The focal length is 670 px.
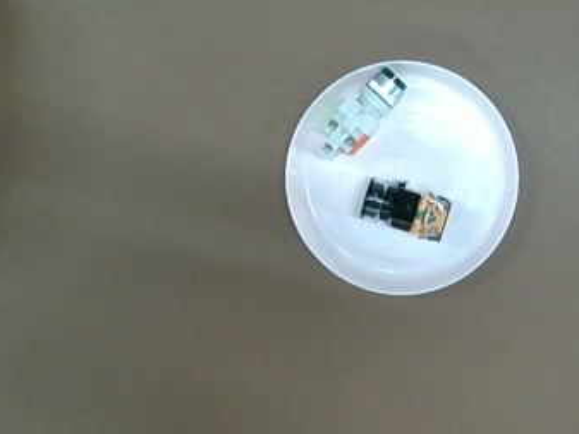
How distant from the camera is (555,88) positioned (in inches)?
19.75

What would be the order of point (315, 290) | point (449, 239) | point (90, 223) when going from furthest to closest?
point (90, 223) → point (315, 290) → point (449, 239)

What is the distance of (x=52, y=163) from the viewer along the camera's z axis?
23.53 inches

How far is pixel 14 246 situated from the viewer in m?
0.614

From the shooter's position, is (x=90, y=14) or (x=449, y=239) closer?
(x=449, y=239)

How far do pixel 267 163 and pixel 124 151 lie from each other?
12.1 cm

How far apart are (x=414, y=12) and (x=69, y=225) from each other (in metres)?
0.340

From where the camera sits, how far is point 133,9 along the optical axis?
569 millimetres

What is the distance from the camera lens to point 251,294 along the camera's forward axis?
1.878 feet

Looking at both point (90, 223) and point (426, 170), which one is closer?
point (426, 170)

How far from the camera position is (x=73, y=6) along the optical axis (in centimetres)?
57.9

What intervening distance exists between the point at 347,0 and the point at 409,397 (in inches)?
12.93

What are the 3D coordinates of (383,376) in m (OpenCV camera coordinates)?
(0.080, 0.136, 0.554)

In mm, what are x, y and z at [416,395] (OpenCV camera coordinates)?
(108, 152, 550)

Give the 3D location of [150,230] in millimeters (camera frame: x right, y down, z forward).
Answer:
(-116, 13, 586)

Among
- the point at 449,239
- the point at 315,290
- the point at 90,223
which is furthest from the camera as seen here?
the point at 90,223

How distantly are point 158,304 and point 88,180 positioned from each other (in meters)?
0.120

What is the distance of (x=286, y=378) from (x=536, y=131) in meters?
0.294

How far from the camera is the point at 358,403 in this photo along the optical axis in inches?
22.12

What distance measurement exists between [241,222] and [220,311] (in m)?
0.080

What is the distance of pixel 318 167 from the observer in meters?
0.541

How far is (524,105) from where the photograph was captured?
0.508m

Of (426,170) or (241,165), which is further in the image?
(241,165)
